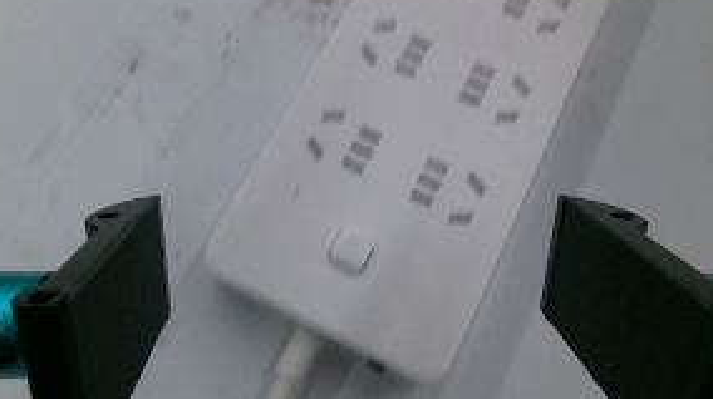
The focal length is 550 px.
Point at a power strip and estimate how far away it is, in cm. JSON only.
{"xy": [362, 229], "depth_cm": 17.7}
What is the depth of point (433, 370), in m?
0.164
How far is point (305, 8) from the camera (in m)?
0.237
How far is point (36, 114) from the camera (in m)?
0.223
